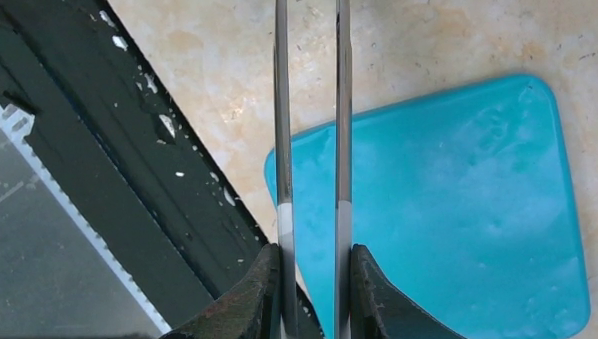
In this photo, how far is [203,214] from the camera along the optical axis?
1.065ft

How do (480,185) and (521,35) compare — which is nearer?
(521,35)

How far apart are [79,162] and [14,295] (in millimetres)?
155

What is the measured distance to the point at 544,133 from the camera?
0.799 ft

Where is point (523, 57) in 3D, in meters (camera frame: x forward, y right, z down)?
(0.241, 0.129, -0.064)

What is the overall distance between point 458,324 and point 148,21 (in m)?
0.293

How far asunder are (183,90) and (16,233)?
0.198 m

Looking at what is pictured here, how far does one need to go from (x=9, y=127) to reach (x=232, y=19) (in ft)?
0.635

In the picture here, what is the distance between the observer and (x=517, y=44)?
0.240 m

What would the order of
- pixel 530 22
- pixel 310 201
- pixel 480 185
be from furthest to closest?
1. pixel 310 201
2. pixel 480 185
3. pixel 530 22

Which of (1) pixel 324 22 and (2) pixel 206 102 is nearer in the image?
(1) pixel 324 22

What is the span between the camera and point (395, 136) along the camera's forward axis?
0.871 ft

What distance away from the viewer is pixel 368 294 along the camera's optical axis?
0.094 m

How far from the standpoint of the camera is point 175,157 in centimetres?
31.6

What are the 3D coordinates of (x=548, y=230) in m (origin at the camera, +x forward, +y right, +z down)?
(0.259, 0.158, 0.038)

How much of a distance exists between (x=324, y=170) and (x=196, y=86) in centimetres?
10.3

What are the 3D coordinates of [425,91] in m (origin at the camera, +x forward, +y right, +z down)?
(0.261, 0.077, -0.047)

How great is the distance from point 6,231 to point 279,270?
1.138 ft

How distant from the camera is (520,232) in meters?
0.263

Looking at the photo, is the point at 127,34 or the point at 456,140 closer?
the point at 456,140

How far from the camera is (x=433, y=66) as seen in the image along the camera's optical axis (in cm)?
25.5

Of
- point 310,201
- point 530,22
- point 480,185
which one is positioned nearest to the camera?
point 530,22

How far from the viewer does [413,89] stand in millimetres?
262
